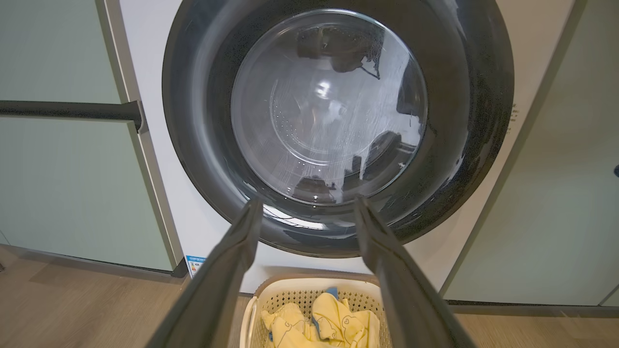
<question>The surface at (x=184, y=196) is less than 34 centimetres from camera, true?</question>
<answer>nope</answer>
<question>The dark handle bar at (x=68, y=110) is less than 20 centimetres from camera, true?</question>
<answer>nope</answer>
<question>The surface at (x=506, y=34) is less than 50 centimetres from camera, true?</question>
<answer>yep</answer>
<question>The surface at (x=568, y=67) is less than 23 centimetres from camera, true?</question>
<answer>nope</answer>
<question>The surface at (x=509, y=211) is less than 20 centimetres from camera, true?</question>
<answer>nope</answer>
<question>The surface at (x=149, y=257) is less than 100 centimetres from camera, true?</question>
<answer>yep</answer>
